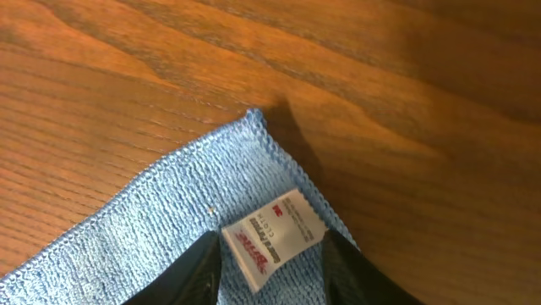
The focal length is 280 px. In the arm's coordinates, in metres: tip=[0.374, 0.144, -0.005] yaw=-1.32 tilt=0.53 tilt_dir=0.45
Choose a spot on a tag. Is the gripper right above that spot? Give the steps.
Tag: pixel (282, 229)
Spot straight below the gripper: (267, 252)
Error right in the image: about 0.006 m
Error up in the image: about 0.010 m
Image right, in the arm's axes = (cos(yaw), sin(yaw)) = (cos(-1.32), sin(-1.32)) = (0.248, -0.969)
Image up, in the arm's axes = (-sin(yaw), cos(yaw)) = (0.969, 0.248)
Move = error right * image right + error up * image up = 0.006 * (0.248, -0.969) + 0.010 * (0.969, 0.248) = (0.011, -0.003) m
Target = tip + move = (0.374, 0.144) + (0.011, -0.003) = (0.385, 0.141) m
Distance to move = sqrt(0.011^2 + (-0.003)^2) = 0.011 m
Lined up (within 0.02 m)? 0.011 < 0.02, so yes
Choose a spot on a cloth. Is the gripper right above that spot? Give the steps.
Cloth: pixel (216, 179)
Spot straight below the gripper: (267, 252)
Error right in the image: about -0.017 m
Error up in the image: about 0.025 m
Image right, in the arm's axes = (cos(yaw), sin(yaw)) = (cos(-1.32), sin(-1.32)) = (0.248, -0.969)
Image up, in the arm's axes = (-sin(yaw), cos(yaw)) = (0.969, 0.248)
Move = error right * image right + error up * image up = -0.017 * (0.248, -0.969) + 0.025 * (0.969, 0.248) = (0.020, 0.023) m
Target = tip + move = (0.374, 0.144) + (0.020, 0.023) = (0.394, 0.167) m
Distance to move = sqrt(0.020^2 + 0.023^2) = 0.030 m
Lined up (within 0.02 m)? 0.030 >= 0.02, so no
